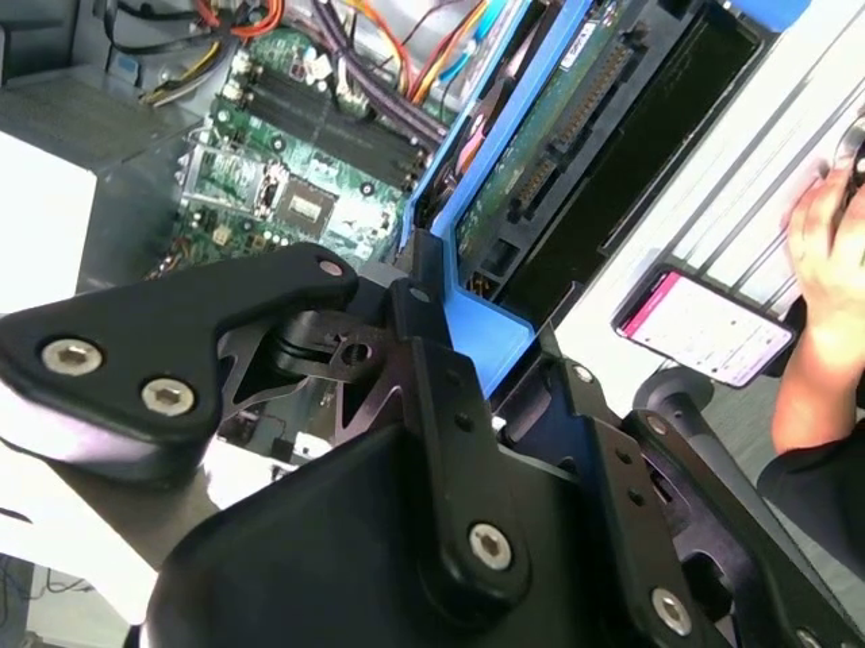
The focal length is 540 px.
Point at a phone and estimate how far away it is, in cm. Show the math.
Pixel: (703, 326)
Edge pixels: (688, 366), (722, 297)
Size in the image = sqrt((722 - 688)^2 + (366 - 297)^2) = 77 px
Physical size: about 7.5 cm
Depth = focal length * physical size / size in the image = 540 * 7.5 / 77 = 52.6 cm
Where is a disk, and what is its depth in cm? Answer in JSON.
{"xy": [568, 122], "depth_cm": 12.0}
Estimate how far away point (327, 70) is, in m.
0.366
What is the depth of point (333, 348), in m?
0.109
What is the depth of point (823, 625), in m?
0.080
